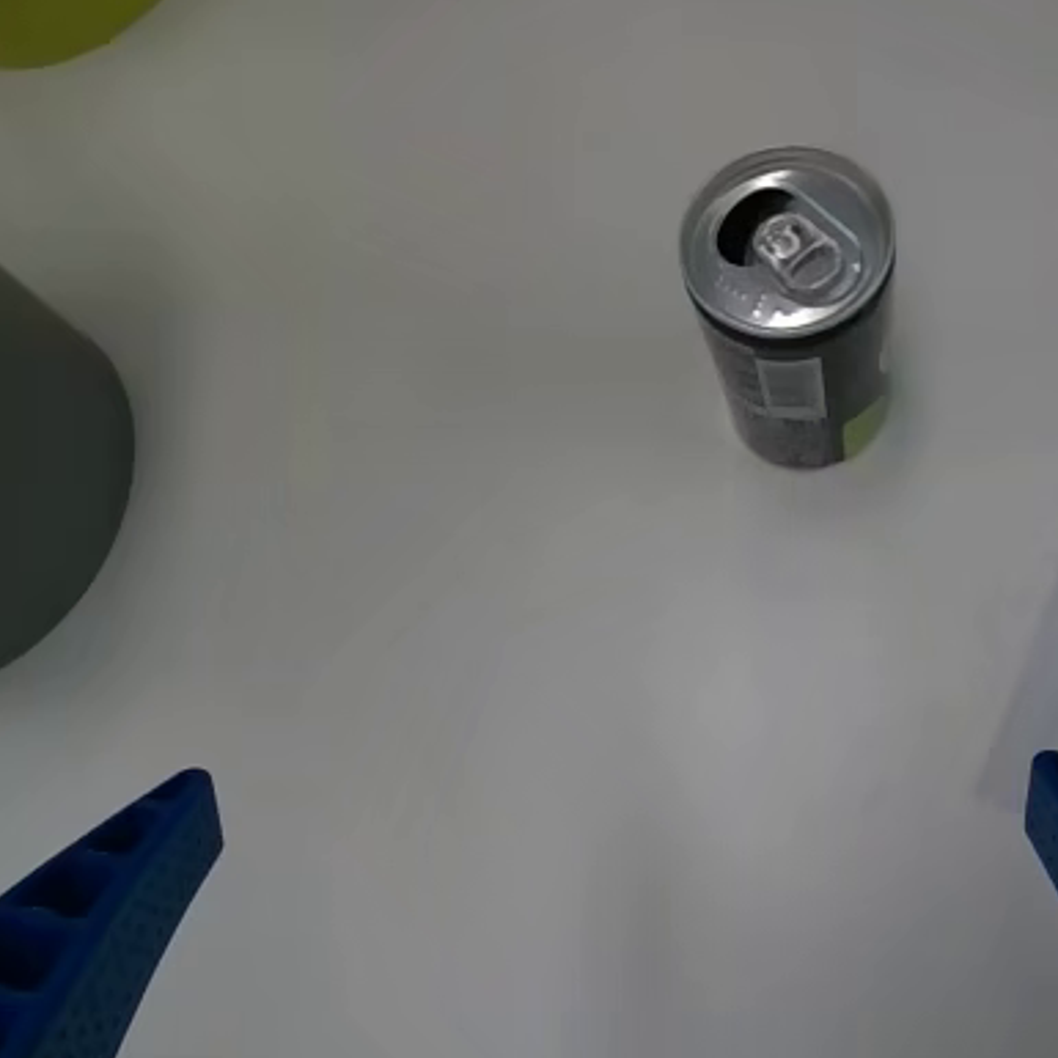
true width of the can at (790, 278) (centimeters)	4.7
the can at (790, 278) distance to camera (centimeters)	25.9
